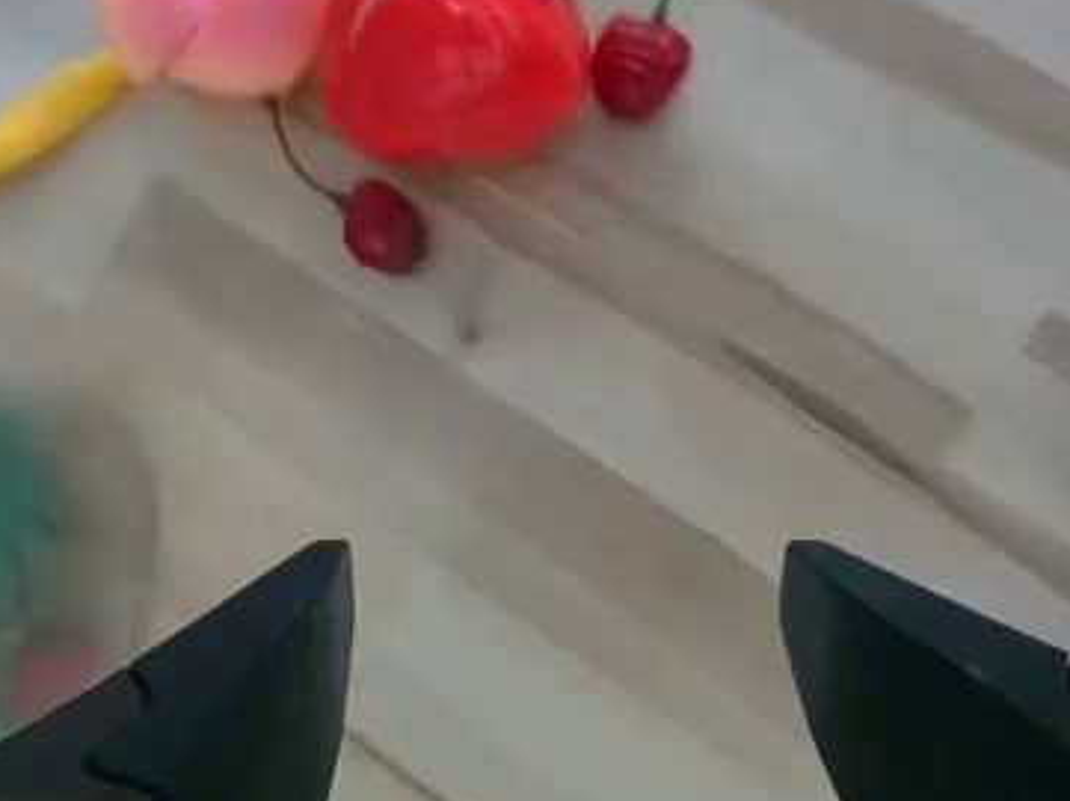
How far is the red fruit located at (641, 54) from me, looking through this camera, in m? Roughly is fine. 0.22 meters or so.
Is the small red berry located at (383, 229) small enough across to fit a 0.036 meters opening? Yes.
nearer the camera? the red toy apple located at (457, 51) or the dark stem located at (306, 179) It's the red toy apple.
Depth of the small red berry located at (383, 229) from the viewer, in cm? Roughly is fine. I'd estimate 23 centimeters.
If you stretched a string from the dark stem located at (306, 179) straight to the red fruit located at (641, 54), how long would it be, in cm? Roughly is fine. Looks like 8 centimeters.
